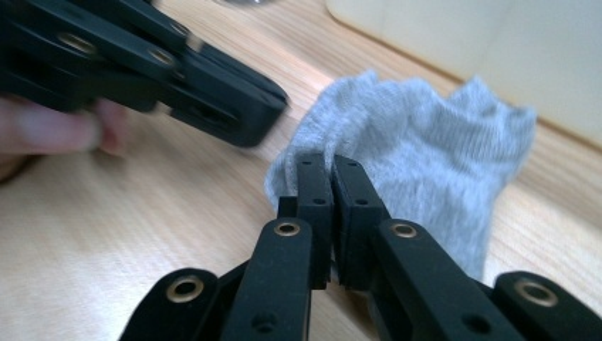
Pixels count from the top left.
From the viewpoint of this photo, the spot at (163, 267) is 11.4 centimeters away.
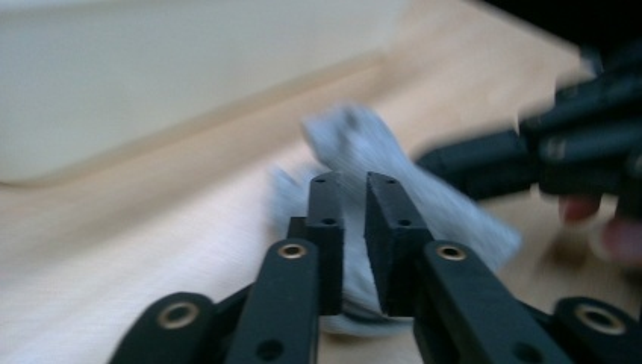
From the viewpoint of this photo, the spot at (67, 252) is 12.5 centimeters away.
